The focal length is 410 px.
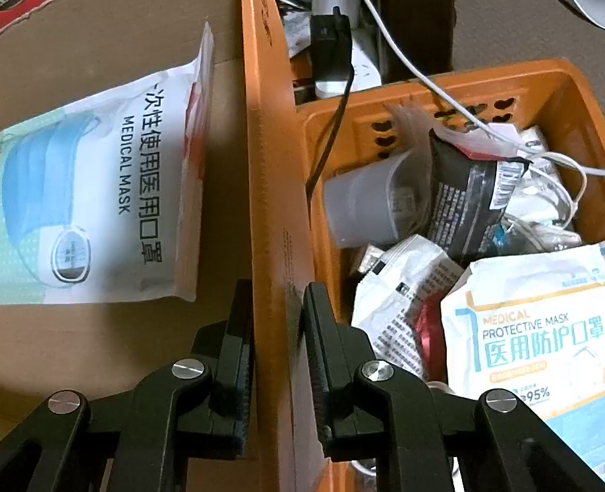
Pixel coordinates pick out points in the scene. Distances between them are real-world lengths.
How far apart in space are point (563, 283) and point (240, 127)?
0.224 metres

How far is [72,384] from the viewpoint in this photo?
0.662ft

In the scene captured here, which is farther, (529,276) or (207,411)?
(529,276)

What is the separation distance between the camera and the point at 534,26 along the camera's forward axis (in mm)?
391

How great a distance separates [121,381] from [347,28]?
37.5cm

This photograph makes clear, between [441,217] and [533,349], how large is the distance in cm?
10.2

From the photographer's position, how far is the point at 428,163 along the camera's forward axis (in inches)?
10.38

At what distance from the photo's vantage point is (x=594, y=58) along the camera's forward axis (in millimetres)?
363

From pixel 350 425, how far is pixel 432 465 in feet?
0.067

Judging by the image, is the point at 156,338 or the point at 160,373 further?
the point at 156,338

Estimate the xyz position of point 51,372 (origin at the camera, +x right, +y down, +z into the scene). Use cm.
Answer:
(-15.0, 8.3, 20.6)

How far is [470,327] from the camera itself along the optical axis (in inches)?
8.38

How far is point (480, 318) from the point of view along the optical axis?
21.4 cm

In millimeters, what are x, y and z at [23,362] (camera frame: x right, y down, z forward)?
(-178, 84, 213)

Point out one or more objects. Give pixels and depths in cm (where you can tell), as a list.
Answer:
- mask pack (544,355): 20.8 cm
- brown sofa (583,64)
- white cable (401,55)

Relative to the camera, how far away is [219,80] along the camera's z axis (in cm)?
23.2

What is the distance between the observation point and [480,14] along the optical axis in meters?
0.409

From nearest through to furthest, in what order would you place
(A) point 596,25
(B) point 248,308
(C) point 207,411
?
(C) point 207,411
(B) point 248,308
(A) point 596,25
